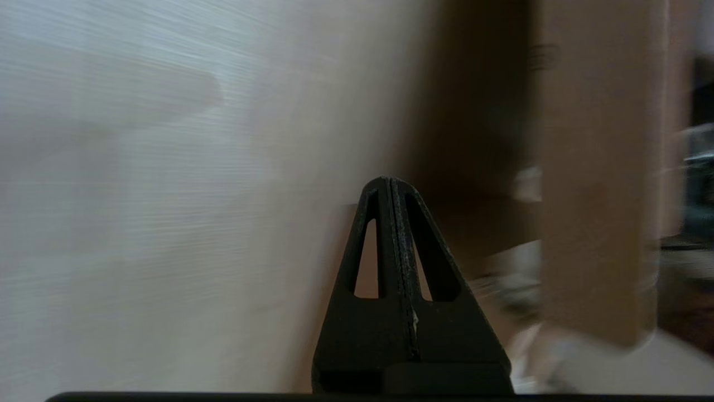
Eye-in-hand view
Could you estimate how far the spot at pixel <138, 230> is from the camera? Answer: ~19.9 cm
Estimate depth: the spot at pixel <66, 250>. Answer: ~18.0 cm
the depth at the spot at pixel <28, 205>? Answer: ~16.2 cm
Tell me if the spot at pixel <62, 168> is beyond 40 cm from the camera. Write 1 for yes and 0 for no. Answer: 0
